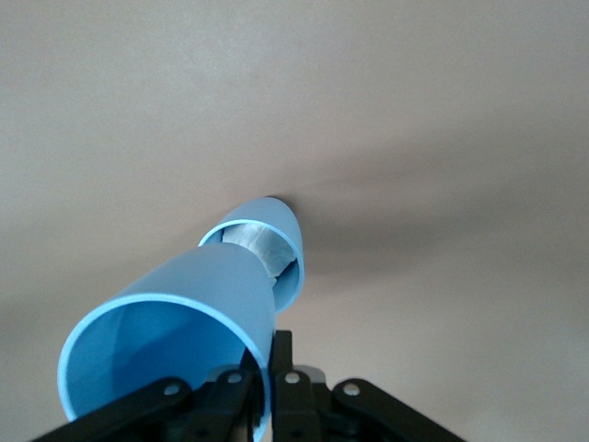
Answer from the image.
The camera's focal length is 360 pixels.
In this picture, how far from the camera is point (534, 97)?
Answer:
The scene depth at point (534, 97) is 0.300 m.
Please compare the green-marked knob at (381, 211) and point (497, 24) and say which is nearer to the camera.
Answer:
I don't see any green-marked knob in this image.
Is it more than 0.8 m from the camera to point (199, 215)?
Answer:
no
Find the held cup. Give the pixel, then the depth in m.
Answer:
(175, 322), 0.198 m
